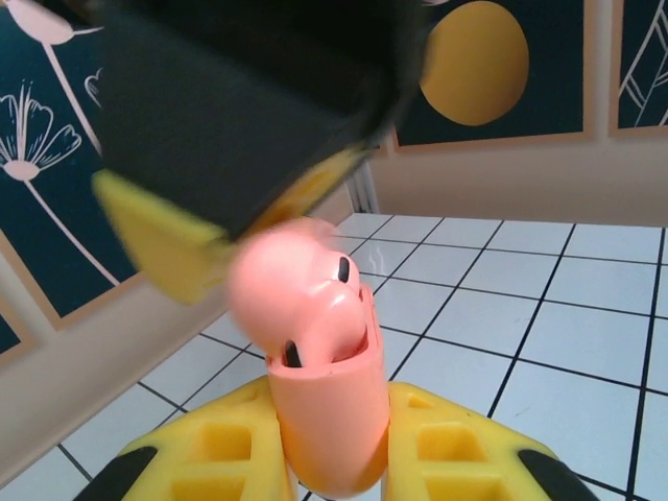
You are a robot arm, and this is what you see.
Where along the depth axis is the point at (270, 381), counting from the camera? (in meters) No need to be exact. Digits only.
0.07
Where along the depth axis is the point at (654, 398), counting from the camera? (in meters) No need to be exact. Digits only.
0.33
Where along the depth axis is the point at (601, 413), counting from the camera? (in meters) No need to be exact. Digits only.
0.33
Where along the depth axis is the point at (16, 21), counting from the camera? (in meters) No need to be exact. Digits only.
0.42
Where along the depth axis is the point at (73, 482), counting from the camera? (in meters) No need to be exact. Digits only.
0.40
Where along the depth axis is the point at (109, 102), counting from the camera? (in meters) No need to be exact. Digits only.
0.09
